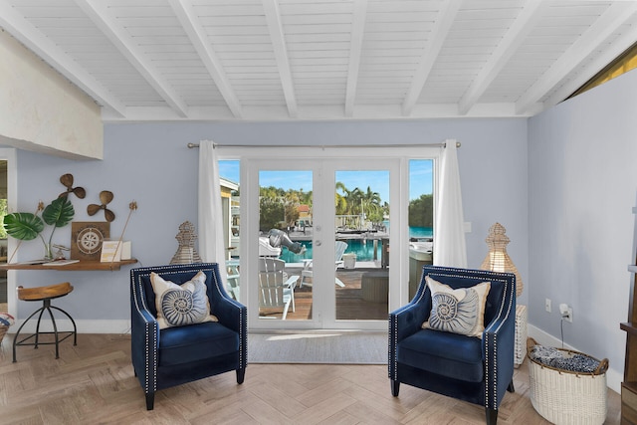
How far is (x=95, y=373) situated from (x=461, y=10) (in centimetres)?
383

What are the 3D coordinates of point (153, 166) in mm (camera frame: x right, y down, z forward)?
(-1790, -498, 3852)

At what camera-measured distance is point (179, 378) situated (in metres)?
2.42

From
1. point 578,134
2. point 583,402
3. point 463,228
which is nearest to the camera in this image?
point 583,402

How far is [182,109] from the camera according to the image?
358 centimetres

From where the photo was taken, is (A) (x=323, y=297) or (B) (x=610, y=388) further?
(A) (x=323, y=297)

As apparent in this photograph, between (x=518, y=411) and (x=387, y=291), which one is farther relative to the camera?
(x=387, y=291)

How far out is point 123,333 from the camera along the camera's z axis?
3.82m

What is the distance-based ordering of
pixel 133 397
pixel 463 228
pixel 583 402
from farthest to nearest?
pixel 463 228, pixel 133 397, pixel 583 402

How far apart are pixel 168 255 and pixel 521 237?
3.80 meters

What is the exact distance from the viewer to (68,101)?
3.23 m

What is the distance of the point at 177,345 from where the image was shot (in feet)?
7.88

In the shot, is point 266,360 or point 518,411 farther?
point 266,360

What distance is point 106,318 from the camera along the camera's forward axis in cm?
387

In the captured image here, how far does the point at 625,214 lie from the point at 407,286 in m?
1.95

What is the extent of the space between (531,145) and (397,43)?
2009mm

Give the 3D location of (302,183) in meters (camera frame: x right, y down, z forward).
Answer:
(-0.18, -0.31, 3.85)

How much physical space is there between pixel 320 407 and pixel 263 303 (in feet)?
5.47

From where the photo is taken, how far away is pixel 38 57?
2836 millimetres

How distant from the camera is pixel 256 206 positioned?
12.7ft

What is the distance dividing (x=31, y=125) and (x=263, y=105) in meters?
1.98

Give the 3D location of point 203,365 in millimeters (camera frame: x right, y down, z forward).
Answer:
(-810, 1080, 2496)

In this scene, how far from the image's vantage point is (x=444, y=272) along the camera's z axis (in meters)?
2.78
